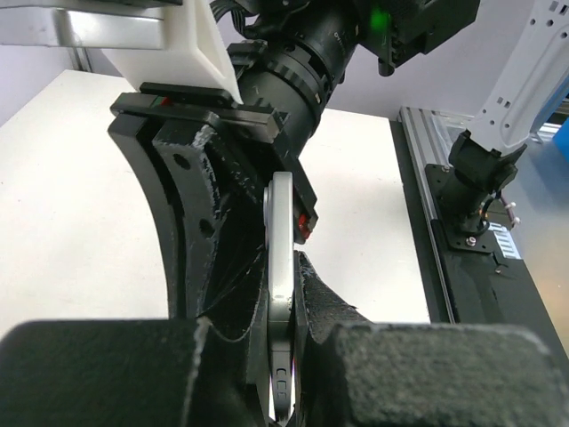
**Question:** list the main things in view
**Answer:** black robot arm parts, gripper jaws, slim silver-white object, white tabletop, metal rail, pale wall

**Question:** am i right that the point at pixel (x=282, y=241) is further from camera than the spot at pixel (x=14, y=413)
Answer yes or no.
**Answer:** Yes

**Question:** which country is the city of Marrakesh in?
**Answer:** Morocco

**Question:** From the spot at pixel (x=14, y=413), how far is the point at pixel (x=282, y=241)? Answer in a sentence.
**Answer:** The actual distance between the spot at pixel (x=14, y=413) and the point at pixel (x=282, y=241) is close to 89 millimeters.

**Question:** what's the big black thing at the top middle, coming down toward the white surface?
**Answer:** part of a robot arm

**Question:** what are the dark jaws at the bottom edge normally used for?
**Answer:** They're used to grip and hold objects.

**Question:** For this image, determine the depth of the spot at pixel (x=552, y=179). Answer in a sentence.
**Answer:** The estimated depth of the spot at pixel (x=552, y=179) from the camera is 681 millimeters.

